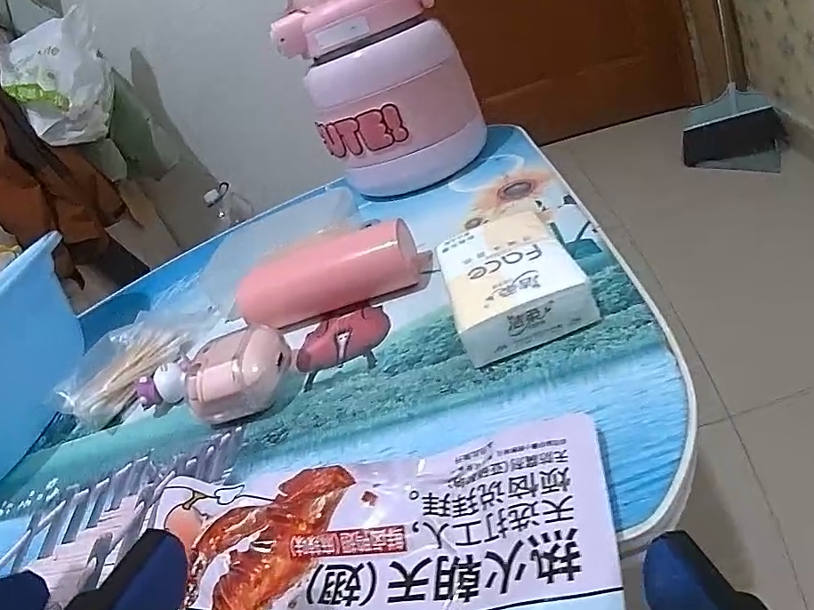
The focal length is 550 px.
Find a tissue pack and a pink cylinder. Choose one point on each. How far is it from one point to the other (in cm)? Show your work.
Tissue pack: pixel (516, 288), depth ≈ 18.2 cm
Pink cylinder: pixel (325, 284), depth ≈ 24.7 cm
Offset in the image plane ≈ 7.7 cm
Depth offset = 24.7 - 18.2 = 6.5 cm
Distance = √(offset in the image plane² + depth offset²) = √(7.7² + 6.5²) = 10.1 cm
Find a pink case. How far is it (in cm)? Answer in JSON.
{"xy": [245, 377], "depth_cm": 21.1}
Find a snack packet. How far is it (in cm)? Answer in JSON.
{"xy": [405, 564], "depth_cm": 14.2}
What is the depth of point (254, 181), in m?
1.72
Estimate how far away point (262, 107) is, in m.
1.54
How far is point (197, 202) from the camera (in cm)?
175.1
